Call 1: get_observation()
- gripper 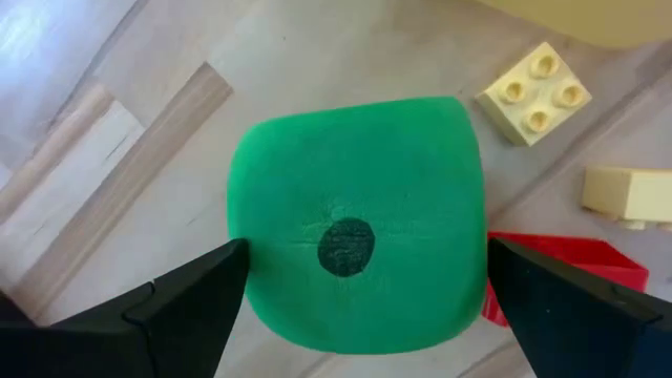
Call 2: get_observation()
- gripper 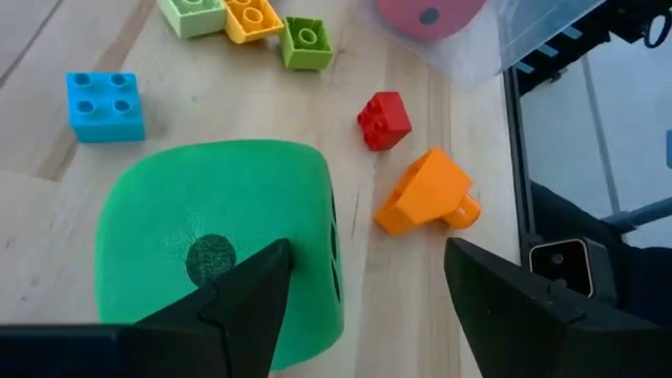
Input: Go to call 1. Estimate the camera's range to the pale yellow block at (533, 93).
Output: Around 6in.
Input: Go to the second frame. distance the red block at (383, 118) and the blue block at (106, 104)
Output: Best guess: 6in.
